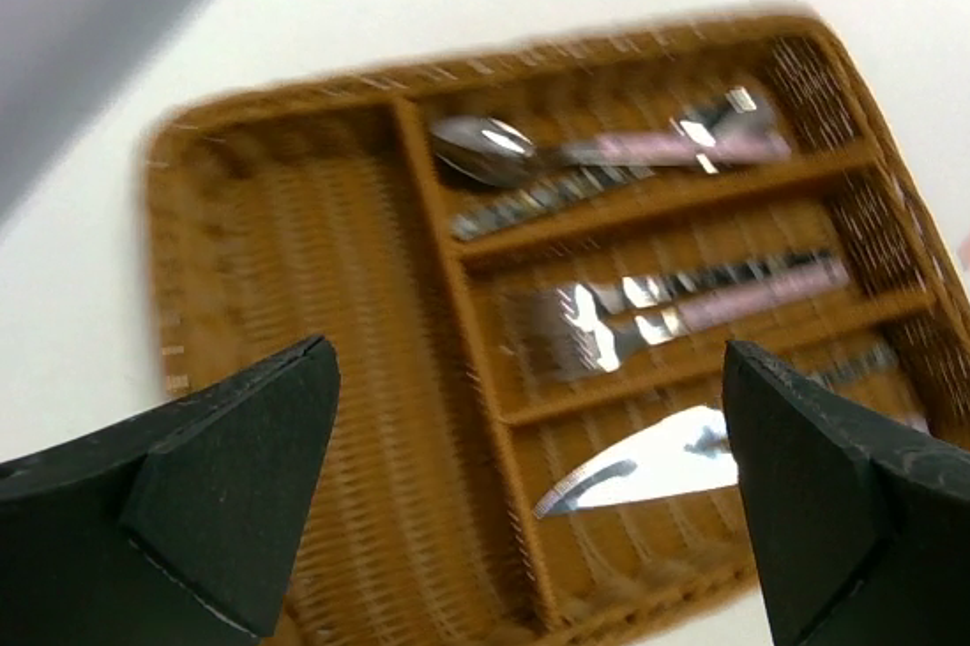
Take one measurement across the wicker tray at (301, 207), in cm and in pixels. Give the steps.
True span ≈ 29.0 cm
Edge pixels: (491, 54), (658, 627)
Span in the image = √((658 - 491)² + (627 - 54)²) = 597 px
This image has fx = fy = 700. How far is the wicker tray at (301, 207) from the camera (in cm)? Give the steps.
Depth = focal length × true span / span in the image = 700 × 29.0 / 597 = 34.0 cm
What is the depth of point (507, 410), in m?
0.368
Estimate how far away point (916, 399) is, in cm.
41.3
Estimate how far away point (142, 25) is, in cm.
40.2
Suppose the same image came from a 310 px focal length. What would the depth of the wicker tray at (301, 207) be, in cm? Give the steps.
Depth = focal length × true span / span in the image = 310 × 29.0 / 597 = 15.1 cm
